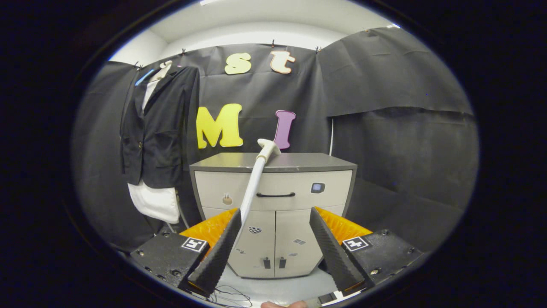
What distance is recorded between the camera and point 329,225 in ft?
0.327

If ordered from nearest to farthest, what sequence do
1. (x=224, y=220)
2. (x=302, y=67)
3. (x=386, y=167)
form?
1. (x=224, y=220)
2. (x=386, y=167)
3. (x=302, y=67)

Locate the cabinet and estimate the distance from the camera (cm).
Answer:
(273, 201), 39.5 cm

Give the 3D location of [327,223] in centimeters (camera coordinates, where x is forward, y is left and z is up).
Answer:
(10.4, -4.5, -6.9)

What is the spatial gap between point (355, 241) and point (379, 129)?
0.711 metres

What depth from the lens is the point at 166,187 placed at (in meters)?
0.378

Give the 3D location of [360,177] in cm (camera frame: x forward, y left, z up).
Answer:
(70.1, -49.2, -14.5)

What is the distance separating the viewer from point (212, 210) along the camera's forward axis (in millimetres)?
391

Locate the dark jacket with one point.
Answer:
[158, 128]

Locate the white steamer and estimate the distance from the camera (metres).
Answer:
(257, 179), 0.344 metres

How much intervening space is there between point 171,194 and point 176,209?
7.0cm

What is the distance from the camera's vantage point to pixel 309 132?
970 millimetres

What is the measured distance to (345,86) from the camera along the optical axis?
679 mm

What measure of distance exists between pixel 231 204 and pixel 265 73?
0.963m

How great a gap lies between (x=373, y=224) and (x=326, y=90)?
42.38 inches

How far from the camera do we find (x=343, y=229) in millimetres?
88

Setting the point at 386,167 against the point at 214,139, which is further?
the point at 214,139

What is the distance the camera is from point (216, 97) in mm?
775

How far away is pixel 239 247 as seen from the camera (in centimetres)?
42.5

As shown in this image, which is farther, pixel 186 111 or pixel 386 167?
pixel 386 167
